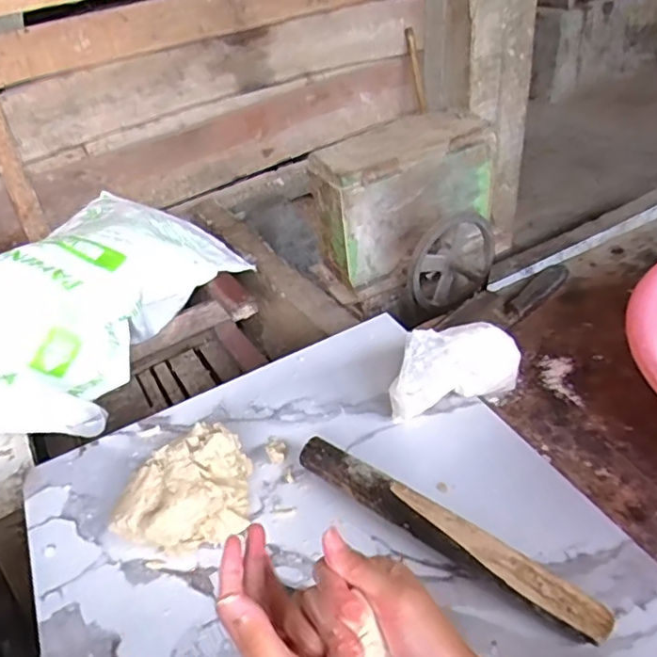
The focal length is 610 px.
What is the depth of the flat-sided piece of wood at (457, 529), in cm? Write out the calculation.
Opposite edges: (305, 445), (611, 632)
True size ≈ 32.3 cm
Size in the image = √((611 − 305)² + (632 − 445)²) = 359 px
Distance = focal length × true size / size in the image = 610 × 32.3 / 359 = 54.9 cm
